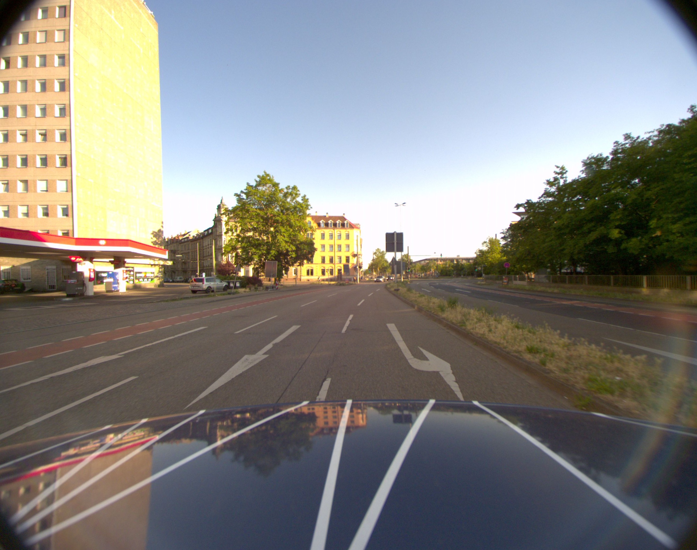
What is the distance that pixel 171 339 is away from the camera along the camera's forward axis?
7.05m

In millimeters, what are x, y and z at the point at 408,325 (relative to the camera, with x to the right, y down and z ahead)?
(1884, 1546, 7922)

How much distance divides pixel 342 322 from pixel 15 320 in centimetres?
1438

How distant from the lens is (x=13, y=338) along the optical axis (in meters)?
7.96

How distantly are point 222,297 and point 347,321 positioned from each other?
52.6 feet

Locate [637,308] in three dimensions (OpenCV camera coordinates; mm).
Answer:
(13583, 1446, 11577)

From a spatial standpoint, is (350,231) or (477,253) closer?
(477,253)

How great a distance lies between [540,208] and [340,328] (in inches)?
978

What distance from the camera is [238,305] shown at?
51.7 feet

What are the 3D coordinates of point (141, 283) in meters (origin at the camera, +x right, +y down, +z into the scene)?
(-30.03, 0.81, 35.18)

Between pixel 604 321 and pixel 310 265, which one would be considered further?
pixel 310 265

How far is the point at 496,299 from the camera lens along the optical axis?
620 inches

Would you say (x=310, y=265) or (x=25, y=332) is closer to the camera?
(x=25, y=332)

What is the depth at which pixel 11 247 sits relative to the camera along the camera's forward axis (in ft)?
50.7

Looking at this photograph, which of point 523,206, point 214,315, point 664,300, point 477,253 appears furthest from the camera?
point 477,253

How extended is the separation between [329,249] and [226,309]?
57.6 metres

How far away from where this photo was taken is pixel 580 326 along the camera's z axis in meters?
7.43

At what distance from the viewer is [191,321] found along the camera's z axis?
10.1m

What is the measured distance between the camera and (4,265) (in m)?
27.0

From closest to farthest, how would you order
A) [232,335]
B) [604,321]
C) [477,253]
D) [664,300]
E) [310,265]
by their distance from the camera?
[232,335] < [604,321] < [664,300] < [477,253] < [310,265]

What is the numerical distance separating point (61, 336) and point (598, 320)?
1815cm

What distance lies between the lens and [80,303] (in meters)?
16.7

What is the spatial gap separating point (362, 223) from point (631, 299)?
65.1 metres
